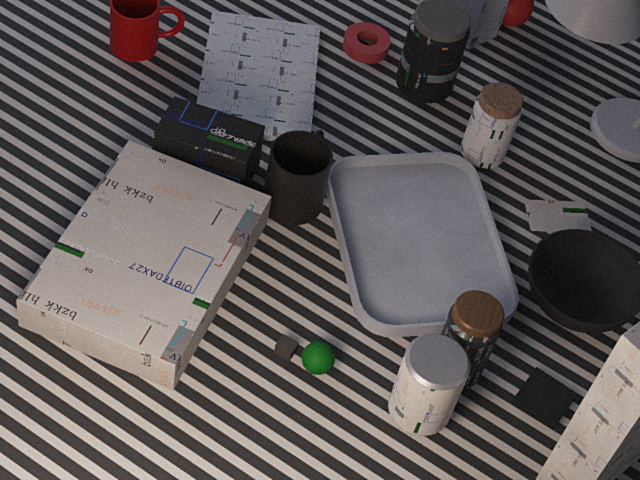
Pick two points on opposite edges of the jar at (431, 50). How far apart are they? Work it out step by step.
Actual size ≈ 8.2 cm
Edges: (404, 43), (461, 58)
Size in the image = √((461 - 404)² + (58 - 43)²) = 59 px
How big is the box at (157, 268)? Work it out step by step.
Actual size ≈ 20.5 cm
Edges: (72, 220), (220, 303)
Size in the image = √((220 - 72)² + (303 - 220)²) = 170 px
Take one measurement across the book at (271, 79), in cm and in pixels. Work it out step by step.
Actual size ≈ 15.9 cm
Edges: (202, 70), (314, 86)
Size in the image = √((314 - 202)² + (86 - 70)²) = 113 px
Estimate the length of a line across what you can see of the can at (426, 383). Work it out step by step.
Actual size ≈ 7.2 cm
Edges: (399, 372), (458, 397)
Size in the image = √((458 - 399)² + (397 - 372)²) = 64 px
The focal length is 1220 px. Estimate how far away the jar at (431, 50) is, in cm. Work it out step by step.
Distance = focal length × actual size / size in the image = 1220 × 8.2 / 59 = 169.6 cm
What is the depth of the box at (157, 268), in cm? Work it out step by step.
Distance = focal length × actual size / size in the image = 1220 × 20.5 / 170 = 147.1 cm
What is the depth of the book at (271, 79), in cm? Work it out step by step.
Distance = focal length × actual size / size in the image = 1220 × 15.9 / 113 = 171.7 cm
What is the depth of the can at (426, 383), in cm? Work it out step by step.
Distance = focal length × actual size / size in the image = 1220 × 7.2 / 64 = 137.2 cm
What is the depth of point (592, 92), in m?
1.811
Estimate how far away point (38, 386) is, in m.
1.378
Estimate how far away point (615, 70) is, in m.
1.849
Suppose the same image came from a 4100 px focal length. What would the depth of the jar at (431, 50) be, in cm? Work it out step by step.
Distance = focal length × actual size / size in the image = 4100 × 8.2 / 59 = 569.8 cm
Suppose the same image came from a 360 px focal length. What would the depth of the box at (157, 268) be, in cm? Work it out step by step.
Distance = focal length × actual size / size in the image = 360 × 20.5 / 170 = 43.4 cm
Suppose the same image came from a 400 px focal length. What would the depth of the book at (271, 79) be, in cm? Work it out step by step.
Distance = focal length × actual size / size in the image = 400 × 15.9 / 113 = 56.3 cm
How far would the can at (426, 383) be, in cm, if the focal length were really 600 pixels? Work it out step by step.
Distance = focal length × actual size / size in the image = 600 × 7.2 / 64 = 67.5 cm
